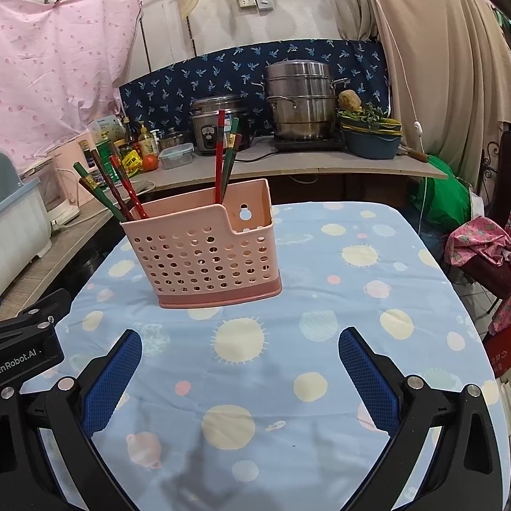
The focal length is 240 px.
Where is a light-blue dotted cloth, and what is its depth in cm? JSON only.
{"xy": [239, 410], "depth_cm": 21.6}
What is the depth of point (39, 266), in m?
0.415
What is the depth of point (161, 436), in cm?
19.8
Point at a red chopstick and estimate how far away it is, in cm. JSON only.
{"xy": [222, 112], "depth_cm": 23.6}
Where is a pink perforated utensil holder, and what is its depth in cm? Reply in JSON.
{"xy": [202, 252], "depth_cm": 29.0}
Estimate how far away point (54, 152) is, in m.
0.574
